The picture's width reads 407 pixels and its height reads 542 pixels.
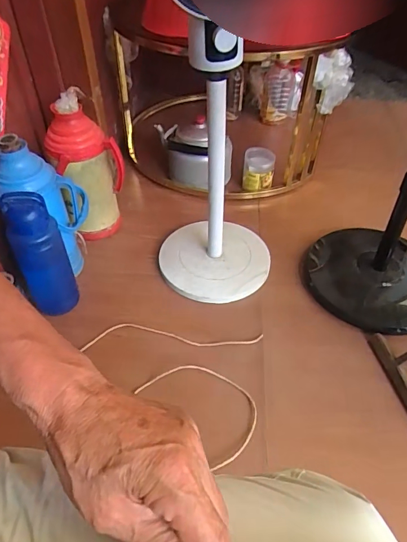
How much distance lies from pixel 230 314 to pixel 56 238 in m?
0.440

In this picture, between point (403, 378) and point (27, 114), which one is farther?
point (27, 114)

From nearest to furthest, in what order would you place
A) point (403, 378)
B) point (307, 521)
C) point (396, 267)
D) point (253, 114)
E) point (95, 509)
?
point (95, 509) → point (307, 521) → point (403, 378) → point (396, 267) → point (253, 114)

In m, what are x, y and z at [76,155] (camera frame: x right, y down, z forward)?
(-0.313, -0.285, 0.996)

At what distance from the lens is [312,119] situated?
134.7cm

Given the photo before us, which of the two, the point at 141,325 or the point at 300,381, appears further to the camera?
the point at 141,325

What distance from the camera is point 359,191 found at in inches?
56.41

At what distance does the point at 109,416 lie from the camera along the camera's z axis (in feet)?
0.844

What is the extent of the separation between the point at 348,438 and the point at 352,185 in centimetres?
93.9

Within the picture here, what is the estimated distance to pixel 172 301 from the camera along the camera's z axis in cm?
102.0

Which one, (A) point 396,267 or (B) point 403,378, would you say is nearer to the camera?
(B) point 403,378

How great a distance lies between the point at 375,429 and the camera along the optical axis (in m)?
0.807

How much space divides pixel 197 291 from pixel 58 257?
345 millimetres

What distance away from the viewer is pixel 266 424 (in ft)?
2.817

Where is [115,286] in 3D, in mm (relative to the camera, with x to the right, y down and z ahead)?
(-227, 40, 1041)

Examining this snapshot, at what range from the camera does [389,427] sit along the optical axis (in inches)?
31.52

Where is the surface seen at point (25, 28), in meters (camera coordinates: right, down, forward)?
(-0.424, -0.578, 0.964)

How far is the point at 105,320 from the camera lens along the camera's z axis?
0.974m

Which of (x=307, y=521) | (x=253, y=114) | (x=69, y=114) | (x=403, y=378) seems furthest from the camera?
(x=253, y=114)

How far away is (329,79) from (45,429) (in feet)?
3.901

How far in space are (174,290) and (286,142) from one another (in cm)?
87.4

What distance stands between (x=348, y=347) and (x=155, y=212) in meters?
0.706

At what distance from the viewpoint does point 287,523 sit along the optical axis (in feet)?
0.951
